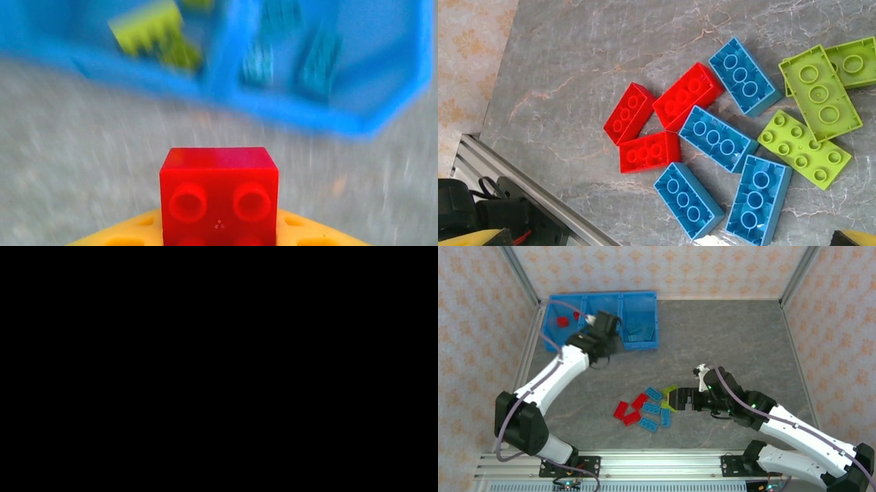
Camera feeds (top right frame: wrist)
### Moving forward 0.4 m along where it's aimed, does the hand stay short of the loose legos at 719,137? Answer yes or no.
No.

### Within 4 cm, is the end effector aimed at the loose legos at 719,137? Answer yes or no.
No.

